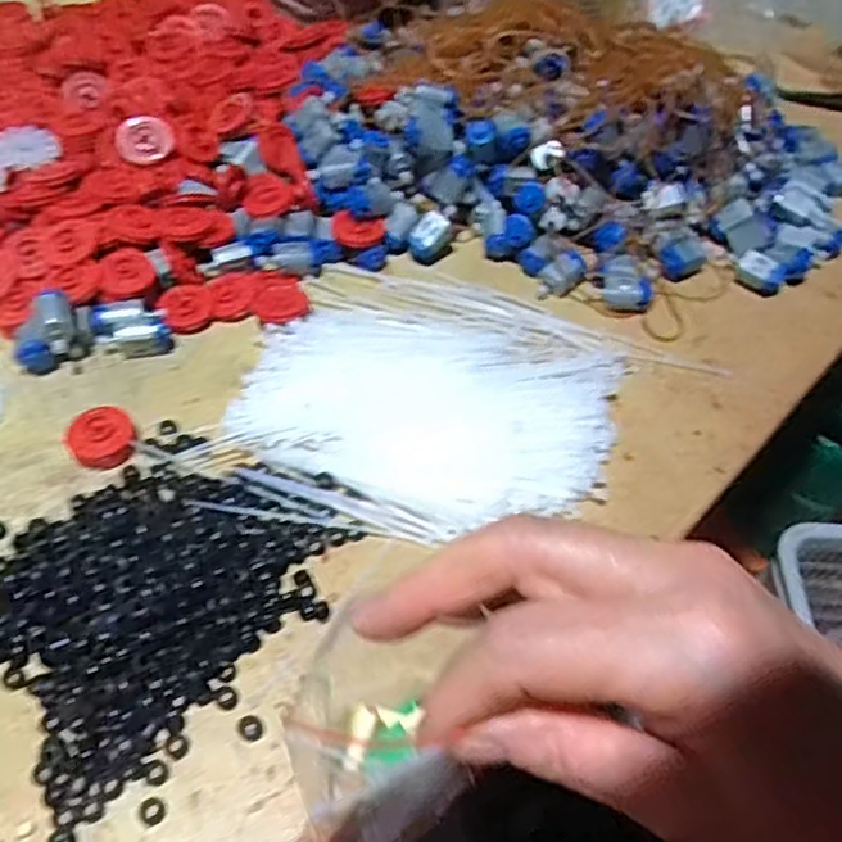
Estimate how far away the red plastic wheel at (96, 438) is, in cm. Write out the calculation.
Edge pixels: (64, 438), (138, 438)
Physical size: about 3.6 cm
Size in the image = 138 - 64 = 74 px
Focal length: about 780 px
Distance from the camera = focal length * physical size / size in the image = 780 * 3.6 / 74 = 37.9 cm
